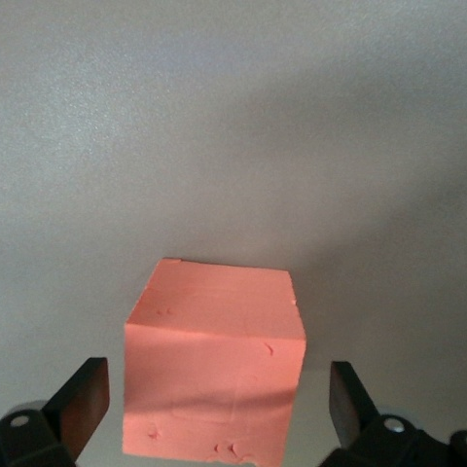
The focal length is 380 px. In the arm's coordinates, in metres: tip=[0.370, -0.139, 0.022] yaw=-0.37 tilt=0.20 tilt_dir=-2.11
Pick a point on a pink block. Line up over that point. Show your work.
Pink block: pixel (215, 335)
Going straight down, the gripper lands at: (219, 380)
Error right in the picture ≈ 0.003 m
Error up in the picture ≈ 0.041 m
Picture right, in the arm's axes = (cos(yaw), sin(yaw)) = (cos(-0.37), sin(-0.37)) = (0.932, -0.362)
Picture up, in the arm's axes = (-sin(yaw), cos(yaw)) = (0.362, 0.932)
Move = error right × picture right + error up × picture up = 0.003 × (0.932, -0.362) + 0.041 × (0.362, 0.932) = (0.018, 0.037) m
New position = tip + move = (0.370, -0.139) + (0.018, 0.037) = (0.388, -0.102) m
Length of the move = √(0.018² + 0.037²) = 0.041 m
Lined up before the move (within 0.02 m)? 0.041 ≥ 0.02, so no
